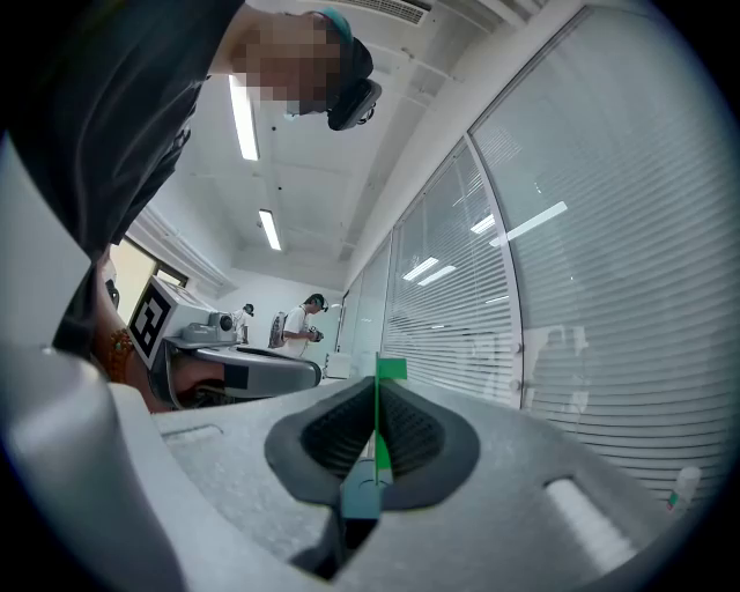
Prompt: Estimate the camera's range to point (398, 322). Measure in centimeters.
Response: That's 120.2 cm.

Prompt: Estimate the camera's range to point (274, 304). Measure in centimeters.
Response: That's 352.5 cm.

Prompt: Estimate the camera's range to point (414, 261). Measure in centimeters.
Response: That's 116.3 cm.

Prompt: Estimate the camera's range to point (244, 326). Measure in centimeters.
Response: That's 289.5 cm.

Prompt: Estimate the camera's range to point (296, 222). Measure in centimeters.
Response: That's 302.4 cm.

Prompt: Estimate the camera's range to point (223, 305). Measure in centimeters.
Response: That's 316.3 cm.

